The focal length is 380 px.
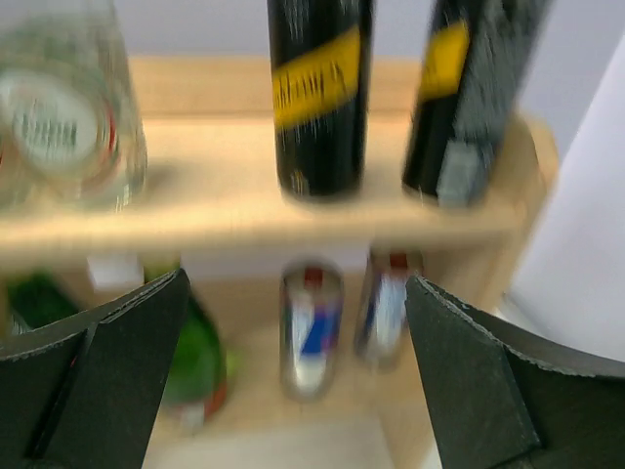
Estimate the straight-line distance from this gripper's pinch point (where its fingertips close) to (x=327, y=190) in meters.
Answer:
0.10

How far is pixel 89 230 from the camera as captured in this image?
0.698 ft

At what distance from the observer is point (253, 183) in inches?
10.41

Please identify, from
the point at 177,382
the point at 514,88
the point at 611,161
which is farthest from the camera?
the point at 611,161

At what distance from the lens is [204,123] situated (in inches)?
13.74

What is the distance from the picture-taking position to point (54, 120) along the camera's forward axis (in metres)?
0.19

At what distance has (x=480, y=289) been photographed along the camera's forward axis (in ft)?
0.98

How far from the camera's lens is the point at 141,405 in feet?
0.36

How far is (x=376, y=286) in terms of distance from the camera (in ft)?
1.12

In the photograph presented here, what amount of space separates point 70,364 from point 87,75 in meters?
0.17

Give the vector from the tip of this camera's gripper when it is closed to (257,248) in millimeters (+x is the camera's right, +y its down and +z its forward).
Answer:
(-26, -11, 81)

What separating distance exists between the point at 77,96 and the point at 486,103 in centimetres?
21.2

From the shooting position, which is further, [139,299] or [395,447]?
[395,447]

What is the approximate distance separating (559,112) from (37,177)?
2.268 feet

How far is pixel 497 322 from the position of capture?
0.10 m

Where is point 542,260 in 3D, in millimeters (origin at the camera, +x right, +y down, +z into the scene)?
(450, 45, 738)

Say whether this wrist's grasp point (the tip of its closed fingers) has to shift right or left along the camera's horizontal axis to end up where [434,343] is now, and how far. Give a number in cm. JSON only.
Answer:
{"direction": "right", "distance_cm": 4.4}

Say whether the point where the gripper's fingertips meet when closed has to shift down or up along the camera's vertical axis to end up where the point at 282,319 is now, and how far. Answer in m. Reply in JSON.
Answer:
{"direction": "down", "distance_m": 0.052}

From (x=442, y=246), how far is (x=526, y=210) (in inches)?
4.38

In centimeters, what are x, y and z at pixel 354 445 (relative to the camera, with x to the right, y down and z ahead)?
(6.1, 29.6, 54.1)

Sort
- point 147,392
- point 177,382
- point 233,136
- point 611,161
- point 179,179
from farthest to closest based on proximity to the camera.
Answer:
point 611,161 > point 233,136 > point 177,382 > point 179,179 > point 147,392

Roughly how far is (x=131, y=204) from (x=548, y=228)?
737 mm

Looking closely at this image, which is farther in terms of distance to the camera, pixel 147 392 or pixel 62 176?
pixel 62 176

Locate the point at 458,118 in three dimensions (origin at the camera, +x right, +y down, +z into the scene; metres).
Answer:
(0.082, -0.065, 0.211)

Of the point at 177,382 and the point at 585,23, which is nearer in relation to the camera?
the point at 177,382

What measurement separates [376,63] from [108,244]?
28.7 centimetres

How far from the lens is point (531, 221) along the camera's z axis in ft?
0.83
